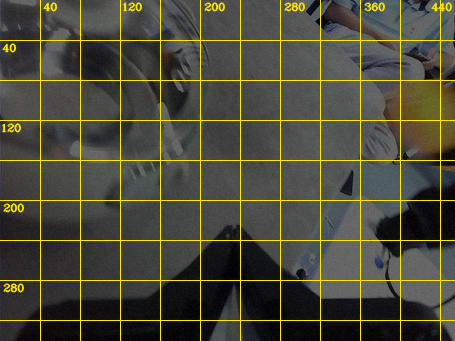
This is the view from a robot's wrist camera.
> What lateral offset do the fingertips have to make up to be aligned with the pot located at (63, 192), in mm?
131 mm to the left.
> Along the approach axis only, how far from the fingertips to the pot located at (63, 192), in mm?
~114 mm.
